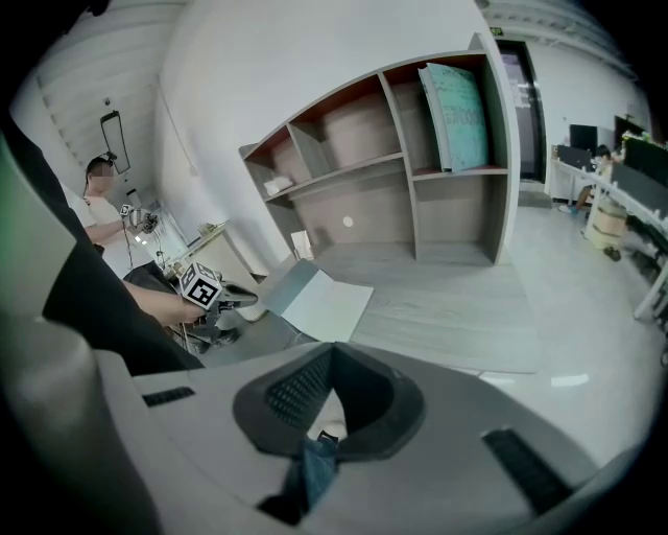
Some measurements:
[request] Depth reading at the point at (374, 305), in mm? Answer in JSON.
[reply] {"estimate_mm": 431}
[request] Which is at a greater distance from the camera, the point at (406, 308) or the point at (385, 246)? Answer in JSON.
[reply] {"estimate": "point at (385, 246)"}
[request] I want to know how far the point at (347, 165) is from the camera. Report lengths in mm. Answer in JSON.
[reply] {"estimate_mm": 531}
